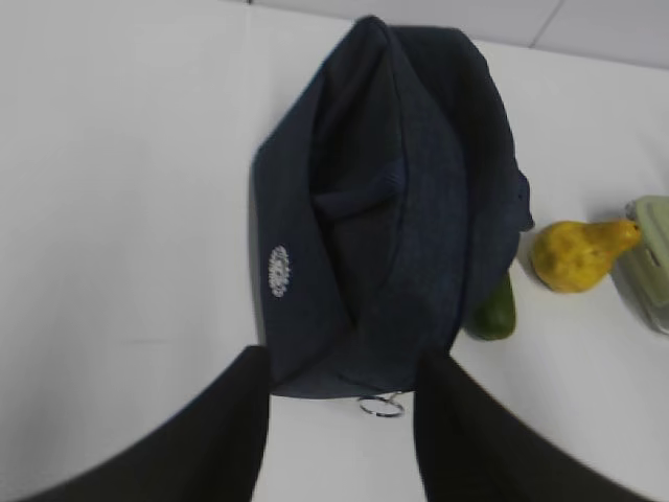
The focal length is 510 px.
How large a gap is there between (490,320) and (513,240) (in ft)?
0.51

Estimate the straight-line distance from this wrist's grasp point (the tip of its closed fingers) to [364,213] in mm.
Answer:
153

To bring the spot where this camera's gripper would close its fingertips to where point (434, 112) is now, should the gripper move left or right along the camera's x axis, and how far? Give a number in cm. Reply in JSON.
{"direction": "right", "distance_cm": 5.1}

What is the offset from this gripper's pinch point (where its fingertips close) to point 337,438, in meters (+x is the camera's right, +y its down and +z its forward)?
(-0.001, 0.103, 0.228)

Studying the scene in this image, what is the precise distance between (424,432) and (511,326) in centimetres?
32.4

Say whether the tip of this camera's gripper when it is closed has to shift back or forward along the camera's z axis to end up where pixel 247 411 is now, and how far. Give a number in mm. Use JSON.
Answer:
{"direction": "back", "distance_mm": 28}

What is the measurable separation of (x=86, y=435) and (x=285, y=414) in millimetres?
121

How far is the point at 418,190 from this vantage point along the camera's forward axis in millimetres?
247

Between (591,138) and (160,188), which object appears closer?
(160,188)

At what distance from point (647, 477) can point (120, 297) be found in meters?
0.41

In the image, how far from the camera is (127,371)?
0.34 meters

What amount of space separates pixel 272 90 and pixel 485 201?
1.075 ft

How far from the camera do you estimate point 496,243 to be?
25.7 cm

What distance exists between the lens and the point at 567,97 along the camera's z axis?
660 mm

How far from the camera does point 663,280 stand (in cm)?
45.7

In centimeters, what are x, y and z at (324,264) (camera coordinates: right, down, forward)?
(-0.6, 1.7, 28.8)

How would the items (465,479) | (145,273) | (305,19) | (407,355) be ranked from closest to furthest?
(465,479), (407,355), (145,273), (305,19)

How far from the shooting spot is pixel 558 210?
0.54m

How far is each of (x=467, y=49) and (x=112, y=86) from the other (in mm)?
328

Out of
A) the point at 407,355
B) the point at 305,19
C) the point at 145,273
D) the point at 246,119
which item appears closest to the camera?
the point at 407,355

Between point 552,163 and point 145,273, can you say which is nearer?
point 145,273

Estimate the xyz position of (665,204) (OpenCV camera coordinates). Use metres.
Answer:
(0.314, -0.027, 0.493)

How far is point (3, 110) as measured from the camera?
425 mm

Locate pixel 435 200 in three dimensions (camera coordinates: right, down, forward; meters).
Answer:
(0.049, -0.016, 0.250)

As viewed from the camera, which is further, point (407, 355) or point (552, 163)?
point (552, 163)

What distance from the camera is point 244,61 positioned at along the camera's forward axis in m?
0.54

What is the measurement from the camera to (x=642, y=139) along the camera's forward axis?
65.2 cm
